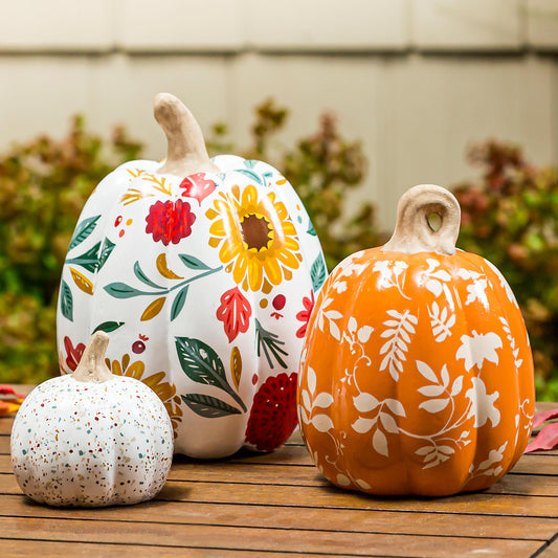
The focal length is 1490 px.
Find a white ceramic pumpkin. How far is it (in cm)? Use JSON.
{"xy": [196, 288], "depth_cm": 135.8}
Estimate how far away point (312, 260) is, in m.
1.44
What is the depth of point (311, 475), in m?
1.34
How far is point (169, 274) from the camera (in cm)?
136.7
